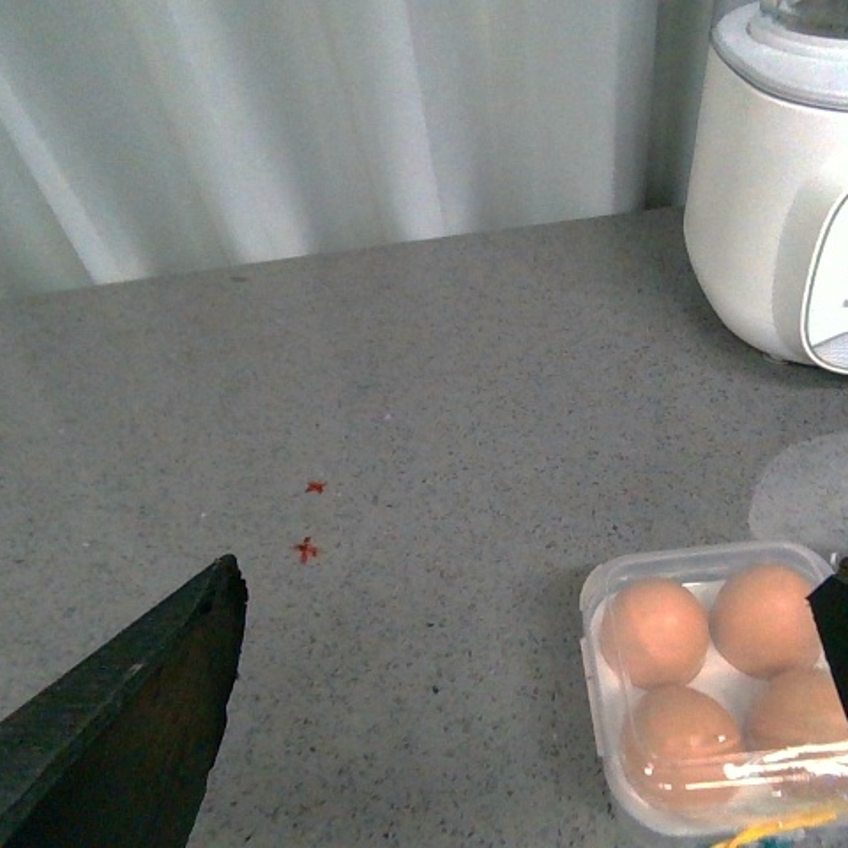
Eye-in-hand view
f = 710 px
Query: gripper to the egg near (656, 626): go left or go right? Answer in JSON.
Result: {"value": "right"}
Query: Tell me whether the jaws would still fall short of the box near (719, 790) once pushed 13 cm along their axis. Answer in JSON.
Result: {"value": false}
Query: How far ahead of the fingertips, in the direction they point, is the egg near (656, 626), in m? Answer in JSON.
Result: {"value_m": 0.114}
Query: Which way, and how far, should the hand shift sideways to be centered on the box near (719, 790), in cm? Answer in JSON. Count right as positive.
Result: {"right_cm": 7.2}
